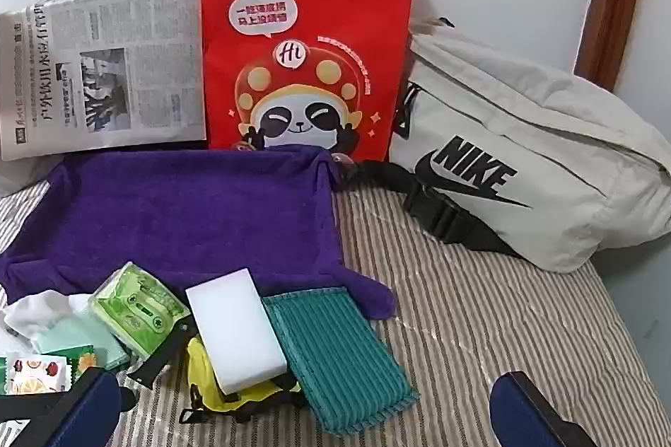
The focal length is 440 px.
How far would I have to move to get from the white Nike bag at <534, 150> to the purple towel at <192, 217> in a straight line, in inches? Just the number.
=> 14.7
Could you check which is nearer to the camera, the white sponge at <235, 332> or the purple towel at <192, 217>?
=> white sponge
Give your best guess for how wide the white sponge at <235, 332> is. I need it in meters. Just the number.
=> 0.050
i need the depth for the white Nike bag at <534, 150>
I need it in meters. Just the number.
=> 0.394
